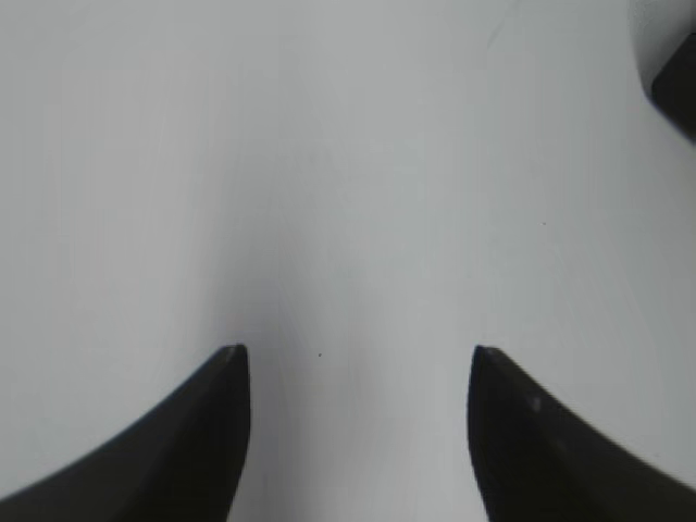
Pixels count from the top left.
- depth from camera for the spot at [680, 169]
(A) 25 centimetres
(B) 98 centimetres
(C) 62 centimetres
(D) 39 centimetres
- D
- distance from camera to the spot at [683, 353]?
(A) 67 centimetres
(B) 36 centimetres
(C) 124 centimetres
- B
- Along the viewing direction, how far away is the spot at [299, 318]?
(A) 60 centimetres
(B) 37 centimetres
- B
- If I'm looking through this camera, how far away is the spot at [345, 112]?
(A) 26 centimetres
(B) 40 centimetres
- B
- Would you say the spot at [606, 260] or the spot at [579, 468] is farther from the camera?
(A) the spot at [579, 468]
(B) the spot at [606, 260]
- B
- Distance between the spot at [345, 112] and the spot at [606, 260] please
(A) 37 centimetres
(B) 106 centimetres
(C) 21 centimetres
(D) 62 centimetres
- C
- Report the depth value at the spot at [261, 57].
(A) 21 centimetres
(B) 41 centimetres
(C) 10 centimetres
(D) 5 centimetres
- B
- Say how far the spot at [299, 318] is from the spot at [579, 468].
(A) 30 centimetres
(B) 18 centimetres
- A
